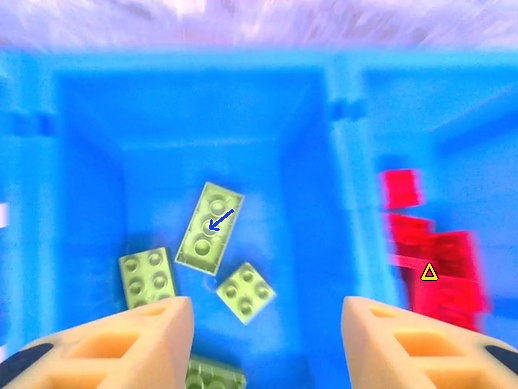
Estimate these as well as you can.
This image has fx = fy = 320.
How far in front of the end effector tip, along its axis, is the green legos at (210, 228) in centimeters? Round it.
14 cm
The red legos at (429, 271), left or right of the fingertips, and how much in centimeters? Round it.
right by 12 cm
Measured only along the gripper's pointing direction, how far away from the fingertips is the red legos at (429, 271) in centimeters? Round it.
12 cm
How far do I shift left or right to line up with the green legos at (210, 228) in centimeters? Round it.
left by 4 cm
